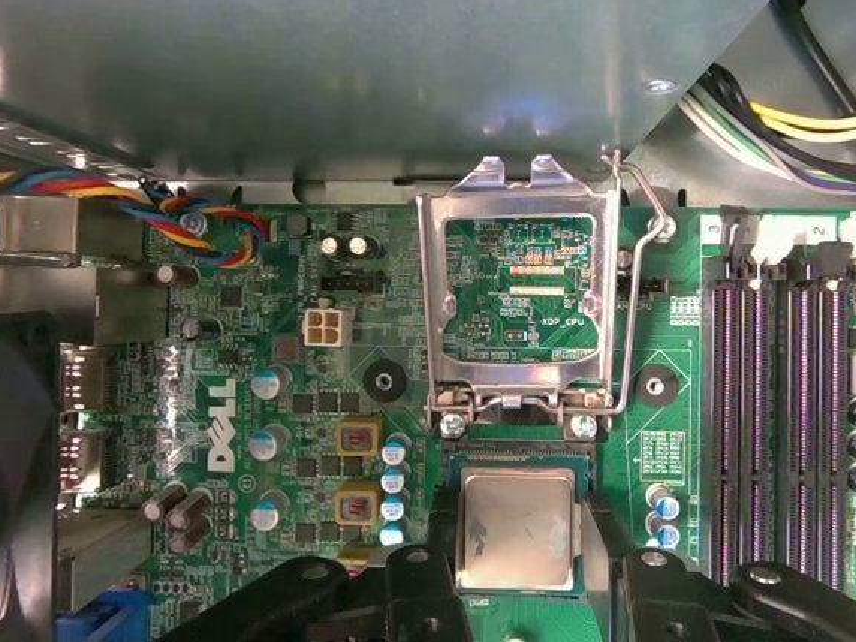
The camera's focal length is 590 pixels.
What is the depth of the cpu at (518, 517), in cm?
16.1
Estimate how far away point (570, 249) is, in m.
0.164
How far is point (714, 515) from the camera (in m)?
0.156
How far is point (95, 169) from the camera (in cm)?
16.0
